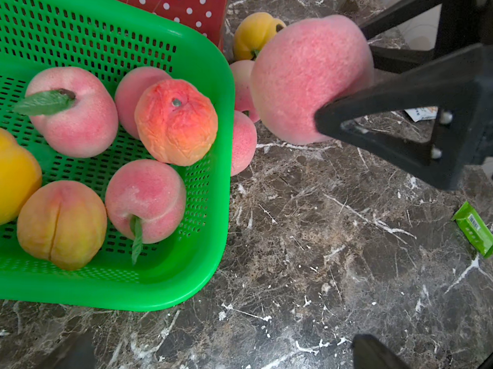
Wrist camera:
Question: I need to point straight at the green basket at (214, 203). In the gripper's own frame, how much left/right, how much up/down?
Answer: left 0.5 centimetres and down 2.8 centimetres

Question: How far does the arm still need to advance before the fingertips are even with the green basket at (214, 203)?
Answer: roughly 14.9 centimetres

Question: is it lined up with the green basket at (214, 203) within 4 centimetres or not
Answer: yes

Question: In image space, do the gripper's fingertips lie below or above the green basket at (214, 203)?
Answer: below

